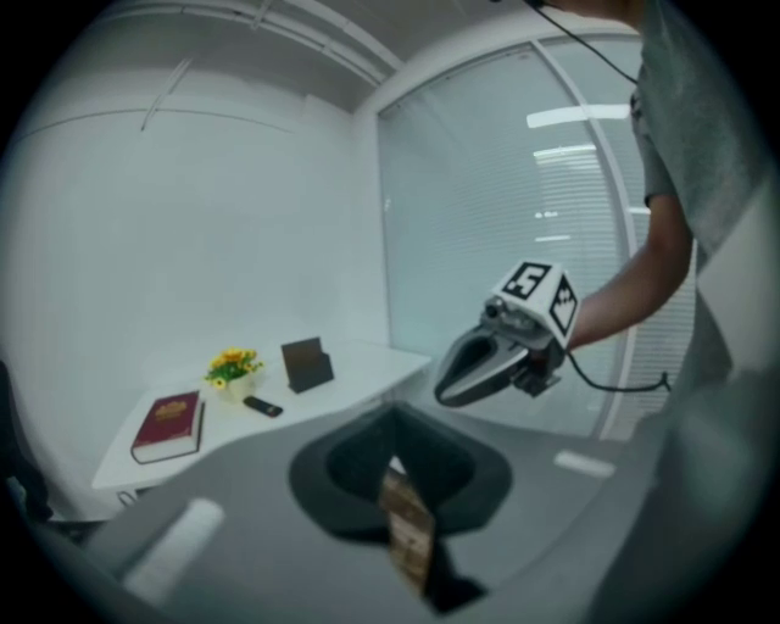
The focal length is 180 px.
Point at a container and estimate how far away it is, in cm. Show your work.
Location: (307, 363)
Opposite edges: (285, 370), (330, 360)
Apparent size = sqrt((330 - 285)^2 + (370 - 360)^2) = 46 px
Actual size ≈ 16.1 cm
Distance from the camera = focal length * actual size / apparent size = 180 * 16.1 / 46 = 63.0 cm
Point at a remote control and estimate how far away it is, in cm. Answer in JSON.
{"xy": [260, 405], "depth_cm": 43.8}
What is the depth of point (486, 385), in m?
0.169
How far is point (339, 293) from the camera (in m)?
1.140
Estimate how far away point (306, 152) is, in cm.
89.0
